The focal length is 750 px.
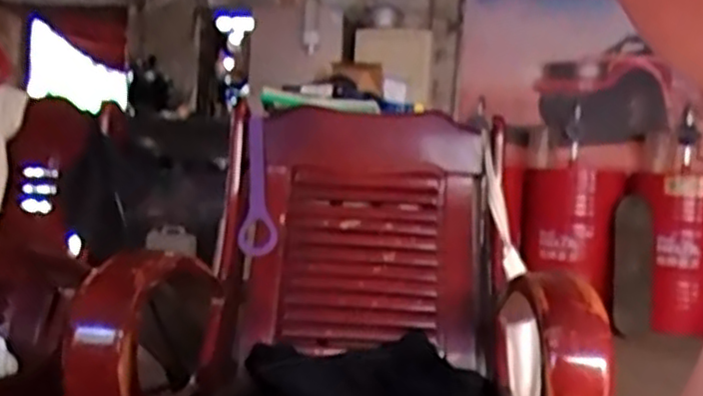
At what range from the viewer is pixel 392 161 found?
5.483 ft

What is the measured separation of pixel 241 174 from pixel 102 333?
688 millimetres

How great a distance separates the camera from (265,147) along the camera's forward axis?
166.8 cm

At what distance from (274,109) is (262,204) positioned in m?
0.247

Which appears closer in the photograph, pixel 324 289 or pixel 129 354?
pixel 129 354

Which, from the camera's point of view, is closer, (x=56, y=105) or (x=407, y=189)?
(x=407, y=189)

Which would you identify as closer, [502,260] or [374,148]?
[502,260]

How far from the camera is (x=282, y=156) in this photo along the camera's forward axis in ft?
5.482

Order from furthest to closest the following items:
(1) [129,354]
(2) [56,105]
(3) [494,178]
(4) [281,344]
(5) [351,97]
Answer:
(2) [56,105] > (5) [351,97] > (3) [494,178] > (4) [281,344] > (1) [129,354]

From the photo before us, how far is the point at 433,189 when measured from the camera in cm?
161.5

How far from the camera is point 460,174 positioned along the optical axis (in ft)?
5.276

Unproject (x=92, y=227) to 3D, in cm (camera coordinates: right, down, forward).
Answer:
(-55.6, 6.3, 159.8)

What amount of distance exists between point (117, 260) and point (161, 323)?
0.659m

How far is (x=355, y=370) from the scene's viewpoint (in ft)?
5.121

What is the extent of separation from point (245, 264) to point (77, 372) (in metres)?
0.609

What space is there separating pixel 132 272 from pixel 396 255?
0.655 m

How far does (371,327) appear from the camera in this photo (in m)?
1.483

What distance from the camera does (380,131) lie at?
1738 mm

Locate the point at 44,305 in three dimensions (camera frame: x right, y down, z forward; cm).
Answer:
(-62.5, 21.9, 151.7)

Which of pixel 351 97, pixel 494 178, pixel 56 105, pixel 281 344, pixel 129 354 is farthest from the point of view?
pixel 56 105

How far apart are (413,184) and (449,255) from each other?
0.601 ft

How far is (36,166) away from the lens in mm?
1954

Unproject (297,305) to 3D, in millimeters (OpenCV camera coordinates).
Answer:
(-110, 218, 1512)
